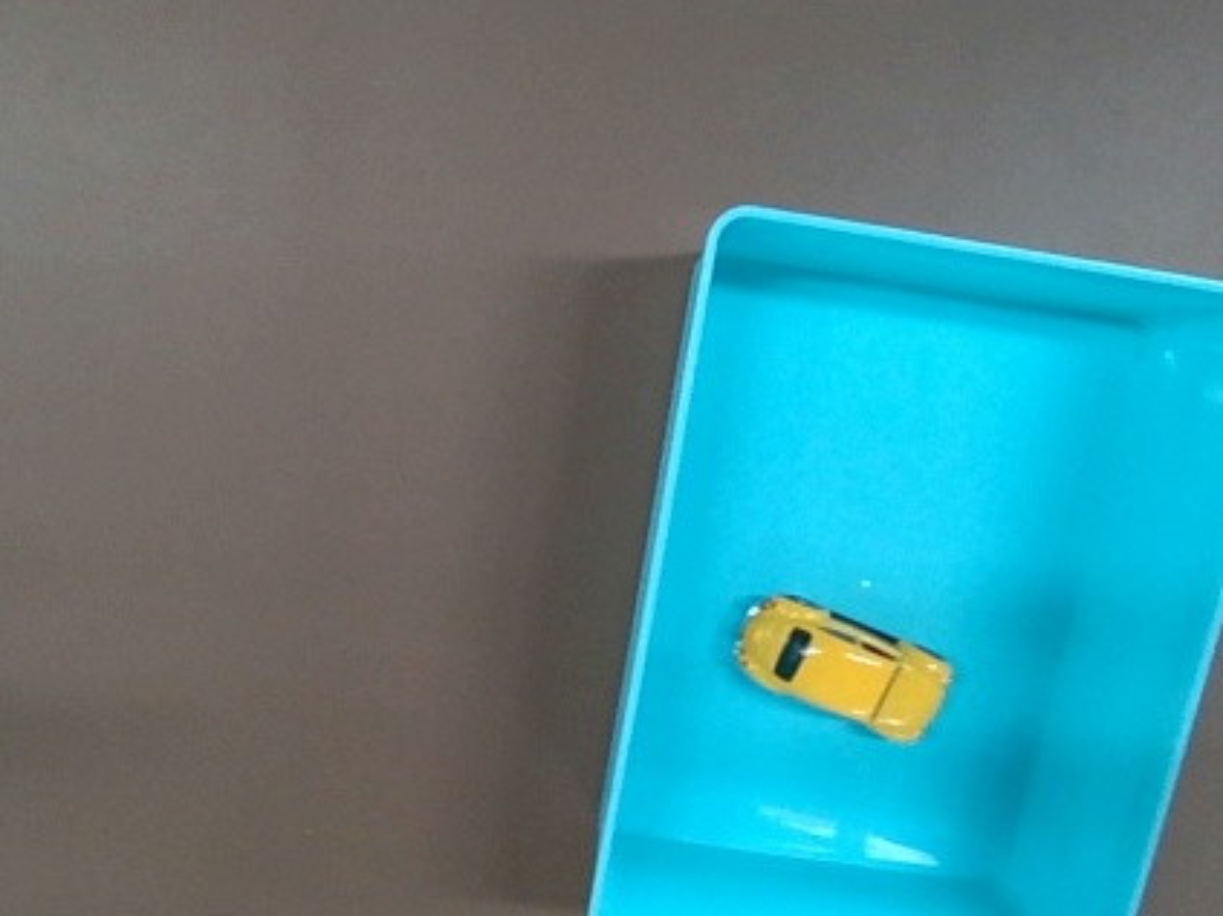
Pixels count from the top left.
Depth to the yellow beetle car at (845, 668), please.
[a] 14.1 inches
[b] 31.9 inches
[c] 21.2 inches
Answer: [c] 21.2 inches
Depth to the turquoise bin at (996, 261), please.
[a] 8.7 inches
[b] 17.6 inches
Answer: [b] 17.6 inches
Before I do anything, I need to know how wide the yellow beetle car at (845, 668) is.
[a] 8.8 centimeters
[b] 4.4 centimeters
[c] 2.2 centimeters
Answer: [b] 4.4 centimeters
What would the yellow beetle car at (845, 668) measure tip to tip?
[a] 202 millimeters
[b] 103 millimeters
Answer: [b] 103 millimeters
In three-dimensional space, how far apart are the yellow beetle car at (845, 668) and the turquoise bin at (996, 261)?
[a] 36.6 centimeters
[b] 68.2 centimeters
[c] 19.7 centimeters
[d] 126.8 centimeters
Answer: [c] 19.7 centimeters
